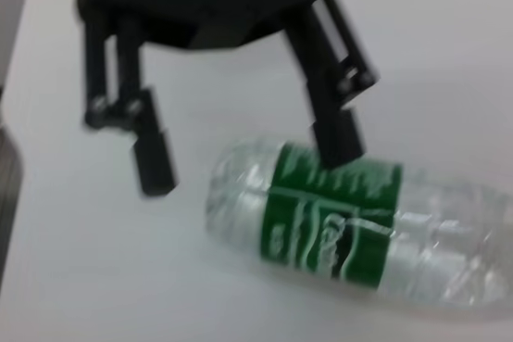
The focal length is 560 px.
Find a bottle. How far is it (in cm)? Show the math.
Location: (415, 234)
Opposite edges: (352, 282), (377, 160)
Apparent size = sqrt((377 - 352)**2 + (282 - 160)**2) = 125 px
True size ~ 5.5 cm
Depth = focal length * true size / apparent size = 560 * 5.5 / 125 = 24.6 cm
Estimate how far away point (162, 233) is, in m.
0.30
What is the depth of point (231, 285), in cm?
28.2
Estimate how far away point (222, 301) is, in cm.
27.8
